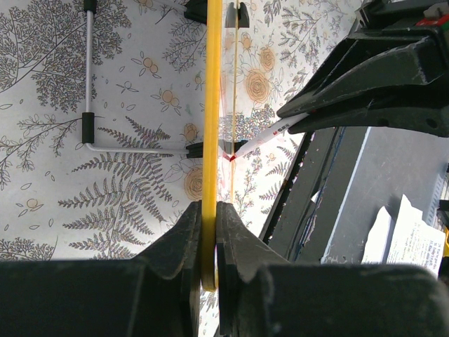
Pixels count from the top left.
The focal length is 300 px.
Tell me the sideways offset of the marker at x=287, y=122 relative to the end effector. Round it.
6cm right
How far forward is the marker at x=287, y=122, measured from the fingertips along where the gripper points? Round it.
11cm
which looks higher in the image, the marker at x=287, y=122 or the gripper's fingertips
the marker at x=287, y=122
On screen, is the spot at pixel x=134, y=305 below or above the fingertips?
below
